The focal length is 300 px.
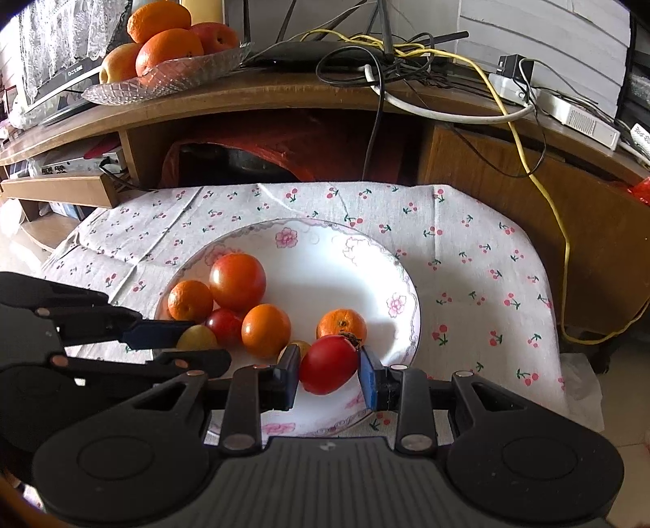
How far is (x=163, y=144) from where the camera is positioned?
0.380 meters

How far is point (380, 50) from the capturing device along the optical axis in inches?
12.97

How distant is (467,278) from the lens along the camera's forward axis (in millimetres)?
241

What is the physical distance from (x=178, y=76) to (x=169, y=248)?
0.627 ft

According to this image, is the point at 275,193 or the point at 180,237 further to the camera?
the point at 275,193

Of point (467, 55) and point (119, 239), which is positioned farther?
point (467, 55)

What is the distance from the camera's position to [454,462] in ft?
0.157

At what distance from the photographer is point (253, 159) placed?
390 millimetres

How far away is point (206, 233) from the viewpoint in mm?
298

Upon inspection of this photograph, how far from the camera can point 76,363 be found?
0.085 meters

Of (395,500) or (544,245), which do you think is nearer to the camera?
(395,500)

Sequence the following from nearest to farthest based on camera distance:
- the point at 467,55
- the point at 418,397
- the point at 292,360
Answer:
the point at 418,397
the point at 292,360
the point at 467,55

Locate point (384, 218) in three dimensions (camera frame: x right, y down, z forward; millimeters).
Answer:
(56, -62, 288)

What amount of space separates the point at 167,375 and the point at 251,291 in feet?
0.317

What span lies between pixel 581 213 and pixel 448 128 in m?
0.184

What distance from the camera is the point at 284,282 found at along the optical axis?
239 millimetres

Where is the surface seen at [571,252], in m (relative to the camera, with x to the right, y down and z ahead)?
(0.296, -0.036, 0.277)

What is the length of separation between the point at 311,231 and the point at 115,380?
0.621ft

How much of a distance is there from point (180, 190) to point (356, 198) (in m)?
0.235

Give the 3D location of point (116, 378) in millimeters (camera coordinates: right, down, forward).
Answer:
(-82, 38, 93)

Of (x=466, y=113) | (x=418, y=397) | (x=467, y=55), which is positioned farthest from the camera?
(x=467, y=55)

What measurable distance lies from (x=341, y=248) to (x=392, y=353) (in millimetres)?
100

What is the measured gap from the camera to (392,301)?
8.11 inches
